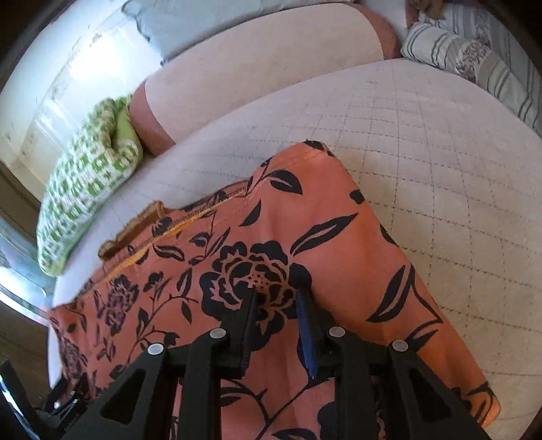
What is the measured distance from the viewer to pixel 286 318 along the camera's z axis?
0.370ft

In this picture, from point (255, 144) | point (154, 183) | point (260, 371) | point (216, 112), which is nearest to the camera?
point (260, 371)

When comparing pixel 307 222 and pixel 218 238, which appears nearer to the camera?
pixel 307 222

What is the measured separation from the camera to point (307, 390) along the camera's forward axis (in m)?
0.08

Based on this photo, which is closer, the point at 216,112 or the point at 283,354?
the point at 283,354

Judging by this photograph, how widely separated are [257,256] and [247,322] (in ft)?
0.19

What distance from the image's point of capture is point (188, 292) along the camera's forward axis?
0.485 ft

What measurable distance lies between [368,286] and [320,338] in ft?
0.13

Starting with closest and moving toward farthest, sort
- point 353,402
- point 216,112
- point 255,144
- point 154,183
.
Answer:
1. point 353,402
2. point 255,144
3. point 154,183
4. point 216,112

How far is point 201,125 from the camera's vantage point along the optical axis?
432mm

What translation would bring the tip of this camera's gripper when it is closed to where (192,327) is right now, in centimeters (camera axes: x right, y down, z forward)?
(-5.8, 3.1, 0.1)

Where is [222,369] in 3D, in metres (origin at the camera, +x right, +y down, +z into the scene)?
(-0.019, 0.051, 0.065)

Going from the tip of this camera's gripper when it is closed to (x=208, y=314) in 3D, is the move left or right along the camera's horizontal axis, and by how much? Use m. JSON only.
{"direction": "left", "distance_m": 0.045}

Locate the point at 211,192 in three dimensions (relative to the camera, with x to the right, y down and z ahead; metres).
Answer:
(-0.074, -0.050, 0.242)

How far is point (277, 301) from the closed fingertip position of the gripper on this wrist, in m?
0.01

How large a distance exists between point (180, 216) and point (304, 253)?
0.472 feet

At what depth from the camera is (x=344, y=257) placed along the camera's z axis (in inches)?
4.41

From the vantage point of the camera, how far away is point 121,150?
37.2 centimetres

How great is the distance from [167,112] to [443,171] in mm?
549

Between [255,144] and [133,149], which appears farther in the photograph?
[133,149]

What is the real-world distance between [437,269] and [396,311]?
0.189 feet

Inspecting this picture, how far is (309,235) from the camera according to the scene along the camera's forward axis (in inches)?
5.15

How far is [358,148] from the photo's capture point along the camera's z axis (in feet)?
0.65

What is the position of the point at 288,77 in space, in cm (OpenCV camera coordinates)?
(3.8, -35.6, 37.6)

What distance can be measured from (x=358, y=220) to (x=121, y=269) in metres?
0.26

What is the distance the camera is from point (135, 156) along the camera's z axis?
391 millimetres

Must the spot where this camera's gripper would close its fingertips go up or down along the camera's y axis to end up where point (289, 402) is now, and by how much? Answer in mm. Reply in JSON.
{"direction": "down", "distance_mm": 52}
